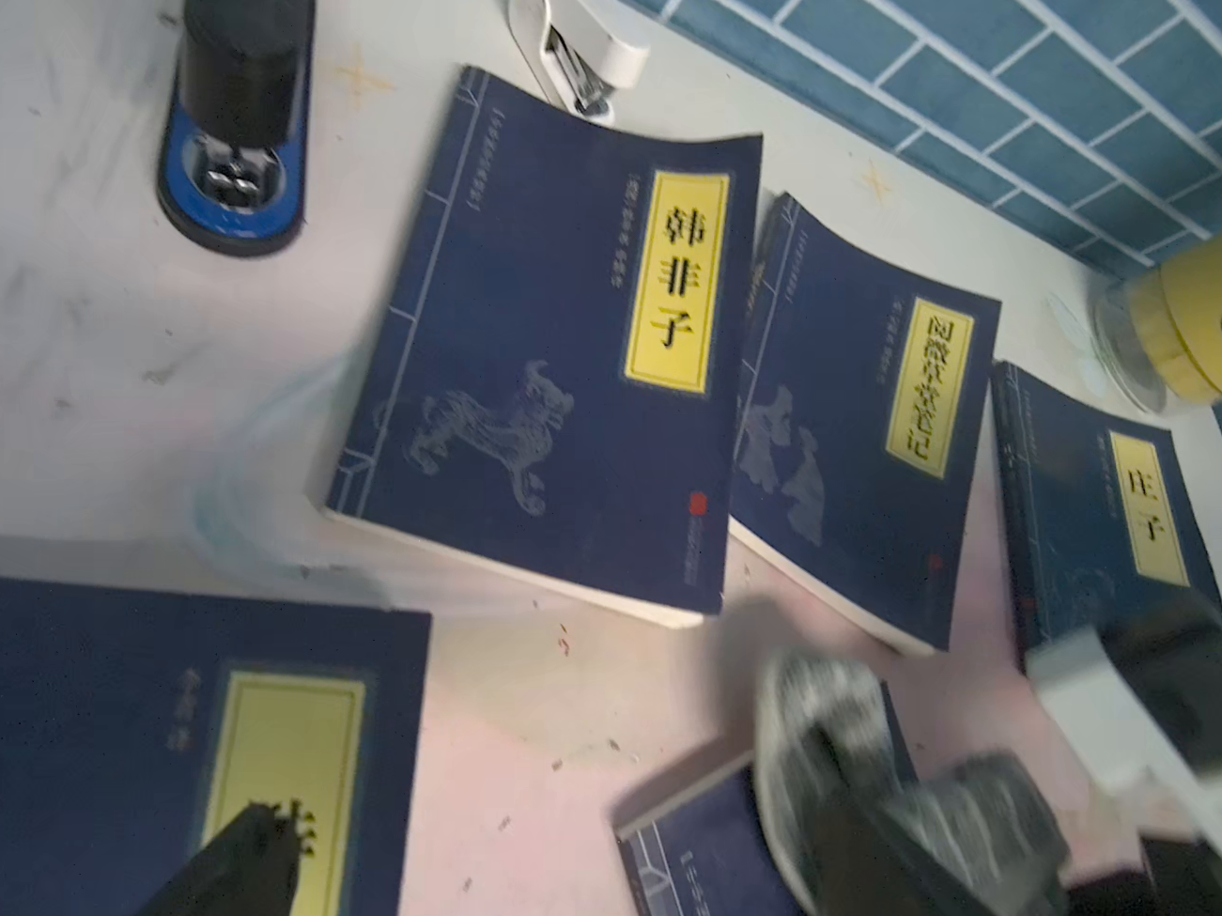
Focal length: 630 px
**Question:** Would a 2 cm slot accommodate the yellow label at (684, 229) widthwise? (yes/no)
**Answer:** no

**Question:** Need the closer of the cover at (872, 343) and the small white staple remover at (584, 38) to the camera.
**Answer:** small white staple remover

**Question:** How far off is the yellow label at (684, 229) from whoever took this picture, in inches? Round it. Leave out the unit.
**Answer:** 10

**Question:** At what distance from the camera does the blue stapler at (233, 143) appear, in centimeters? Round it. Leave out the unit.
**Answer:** 16

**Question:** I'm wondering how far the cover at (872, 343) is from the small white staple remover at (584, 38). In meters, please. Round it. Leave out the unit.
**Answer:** 0.19

